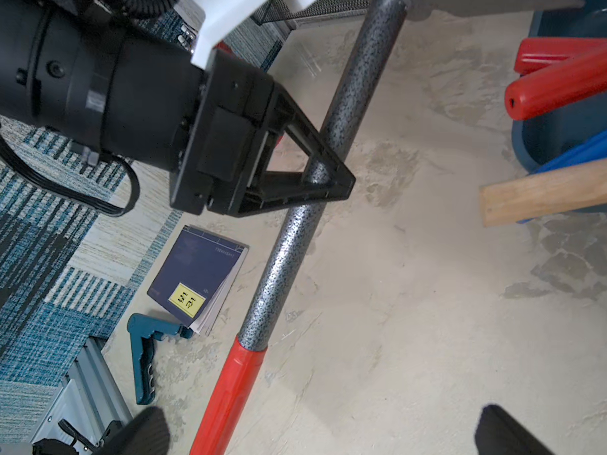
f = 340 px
the dark notebook @ (199, 278) depth value: 539 millimeters
point (571, 410) depth (from camera): 234 millimeters
nearer the camera, point (495, 207) or point (115, 95): point (115, 95)
depth to point (509, 283): 292 millimeters
camera range to point (165, 389): 497 millimeters
direct distance point (115, 95)–the dark notebook @ (199, 278): 413 millimeters
